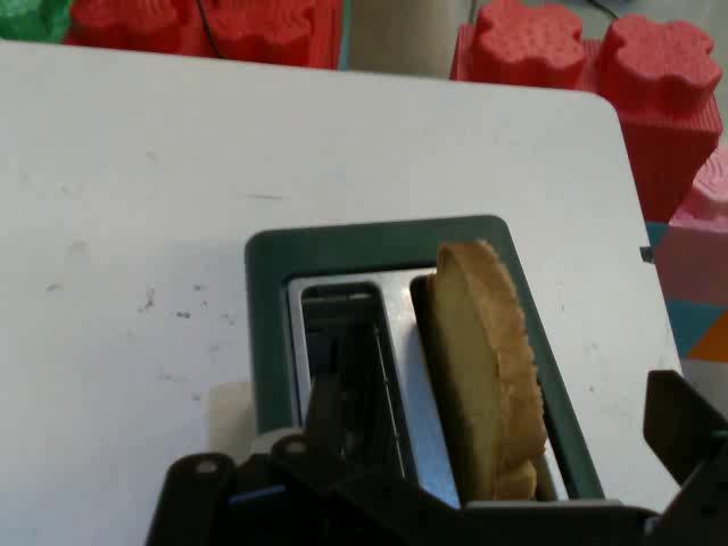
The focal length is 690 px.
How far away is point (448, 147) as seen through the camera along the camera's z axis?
1.956 feet

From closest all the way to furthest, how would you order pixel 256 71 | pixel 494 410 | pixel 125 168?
pixel 494 410
pixel 125 168
pixel 256 71

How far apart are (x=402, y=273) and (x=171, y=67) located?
1.413 feet

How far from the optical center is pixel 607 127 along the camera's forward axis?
0.623 metres

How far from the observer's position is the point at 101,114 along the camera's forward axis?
0.593 meters

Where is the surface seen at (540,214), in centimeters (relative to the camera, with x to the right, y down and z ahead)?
(14.1, -4.6, 55.1)

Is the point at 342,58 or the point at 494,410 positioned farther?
the point at 342,58

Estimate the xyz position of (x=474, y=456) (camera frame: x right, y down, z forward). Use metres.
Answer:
(0.040, 0.067, 0.250)

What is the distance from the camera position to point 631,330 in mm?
487

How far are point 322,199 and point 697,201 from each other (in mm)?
566

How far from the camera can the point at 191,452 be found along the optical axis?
0.413 meters

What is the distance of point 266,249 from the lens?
12.23 inches

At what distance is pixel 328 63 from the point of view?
1040 mm

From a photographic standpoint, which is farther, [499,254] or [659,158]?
[659,158]

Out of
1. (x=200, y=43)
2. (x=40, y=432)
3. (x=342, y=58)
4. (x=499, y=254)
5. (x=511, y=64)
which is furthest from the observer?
(x=342, y=58)

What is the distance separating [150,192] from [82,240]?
6.5cm

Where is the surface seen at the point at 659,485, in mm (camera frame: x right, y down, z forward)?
(177, 129, 419)

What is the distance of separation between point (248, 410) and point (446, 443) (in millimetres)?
185

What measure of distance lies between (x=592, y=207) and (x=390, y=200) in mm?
163

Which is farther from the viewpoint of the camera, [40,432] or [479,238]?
[40,432]

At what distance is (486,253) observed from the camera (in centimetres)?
25.8

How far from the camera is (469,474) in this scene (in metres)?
0.258
